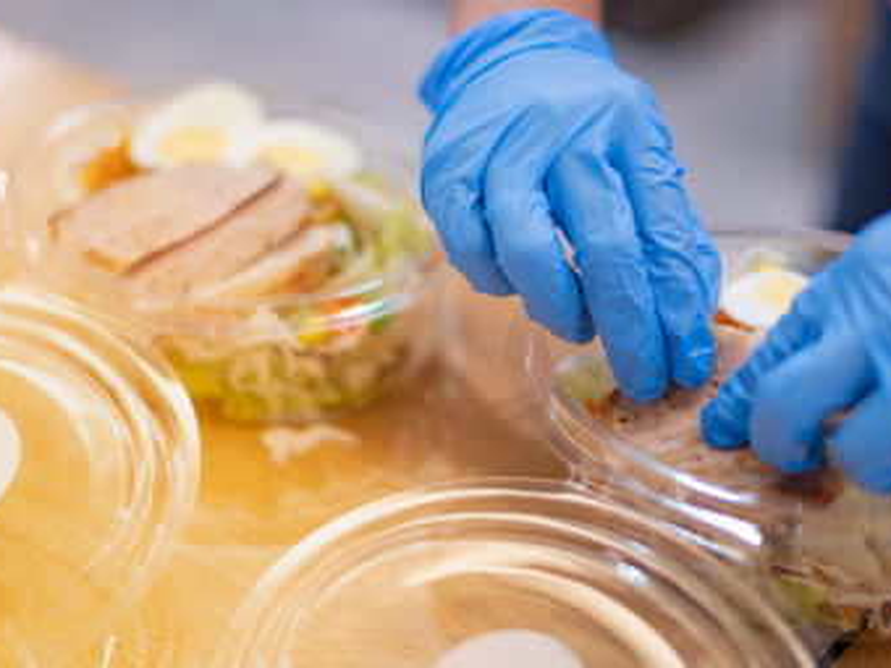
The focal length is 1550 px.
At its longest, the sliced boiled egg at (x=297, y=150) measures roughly 0.056 m.
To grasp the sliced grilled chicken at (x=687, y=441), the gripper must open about 0.051 m.
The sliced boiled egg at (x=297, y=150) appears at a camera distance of 0.672 m.
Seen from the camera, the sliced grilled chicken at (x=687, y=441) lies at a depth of 0.495 m.
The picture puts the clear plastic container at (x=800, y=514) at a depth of 0.460 m.
